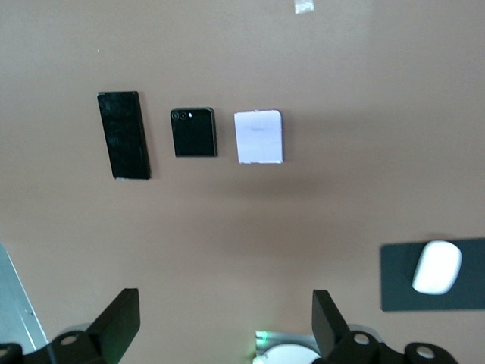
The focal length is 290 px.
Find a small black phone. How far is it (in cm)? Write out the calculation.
Location: (195, 132)
Edges: (192, 108), (195, 156)
Apparent span = √((195 - 192)² + (156 - 108)²) = 48 px
Real span ≈ 8.1 cm
Depth = focal length · real span / apparent span = 290 · 8.1 / 48 = 48.9 cm
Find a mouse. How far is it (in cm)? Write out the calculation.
Location: (437, 267)
Edges: (418, 262), (457, 275)
Apparent span = √((457 - 418)² + (275 - 262)²) = 41 px
Real span ≈ 6.8 cm
Depth = focal length · real span / apparent span = 290 · 6.8 / 41 = 48.1 cm
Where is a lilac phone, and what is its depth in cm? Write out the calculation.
Location: (258, 136)
Edges: (258, 110), (259, 163)
Apparent span = √((259 - 258)² + (163 - 110)²) = 53 px
Real span ≈ 8.7 cm
Depth = focal length · real span / apparent span = 290 · 8.7 / 53 = 47.6 cm
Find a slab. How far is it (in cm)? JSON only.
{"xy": [123, 136], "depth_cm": 51.5}
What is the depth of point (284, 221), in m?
0.544
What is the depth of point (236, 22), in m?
0.425
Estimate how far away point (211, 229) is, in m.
0.575
